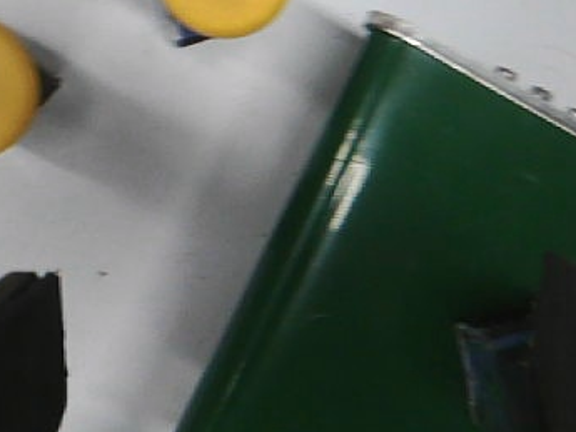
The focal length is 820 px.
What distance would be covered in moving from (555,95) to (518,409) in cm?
13.8

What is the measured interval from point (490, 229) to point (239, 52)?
4.30 inches

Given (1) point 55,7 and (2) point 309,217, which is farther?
(1) point 55,7

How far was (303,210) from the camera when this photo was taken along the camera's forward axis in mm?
241

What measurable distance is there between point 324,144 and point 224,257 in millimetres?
81

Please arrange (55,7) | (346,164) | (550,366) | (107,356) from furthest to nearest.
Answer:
(107,356), (55,7), (346,164), (550,366)

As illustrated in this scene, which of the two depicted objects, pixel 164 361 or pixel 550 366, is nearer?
pixel 550 366

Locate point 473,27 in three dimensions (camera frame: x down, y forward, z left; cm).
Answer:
(-7.2, 31.1, -7.1)

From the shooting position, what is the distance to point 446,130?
0.242 metres

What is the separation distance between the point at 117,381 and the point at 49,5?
13.5 centimetres

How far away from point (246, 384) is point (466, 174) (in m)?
0.089

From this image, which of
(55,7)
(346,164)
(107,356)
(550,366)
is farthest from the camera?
(107,356)

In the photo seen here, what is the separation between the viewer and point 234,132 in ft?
0.979

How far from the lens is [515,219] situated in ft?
0.829

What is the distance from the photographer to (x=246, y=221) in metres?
0.306

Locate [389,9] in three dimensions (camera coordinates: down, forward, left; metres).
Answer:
(-0.077, 0.302, -0.038)

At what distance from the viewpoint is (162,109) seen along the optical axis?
11.45 inches

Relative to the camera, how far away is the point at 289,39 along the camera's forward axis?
11.65 inches

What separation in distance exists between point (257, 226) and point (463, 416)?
0.323 ft

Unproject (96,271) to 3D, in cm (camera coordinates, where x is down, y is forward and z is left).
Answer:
(1.9, 29.7, 6.8)

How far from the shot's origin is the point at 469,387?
0.259 metres

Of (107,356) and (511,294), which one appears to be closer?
(511,294)

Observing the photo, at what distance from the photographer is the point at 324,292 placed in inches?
9.59
